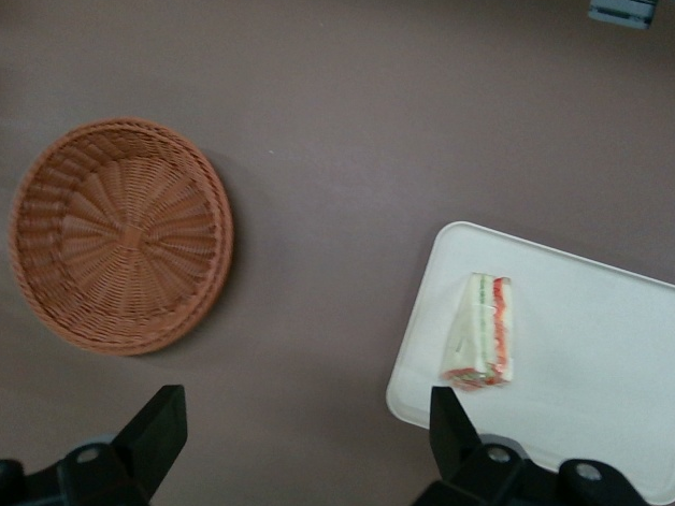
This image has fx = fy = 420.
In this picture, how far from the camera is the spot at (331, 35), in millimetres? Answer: Approx. 549mm
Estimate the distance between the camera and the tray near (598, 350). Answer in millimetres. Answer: Approx. 503mm
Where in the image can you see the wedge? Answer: (482, 331)
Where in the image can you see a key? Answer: No key in view, so I can't say.
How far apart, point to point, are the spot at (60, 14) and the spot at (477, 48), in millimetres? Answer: Approx. 569mm
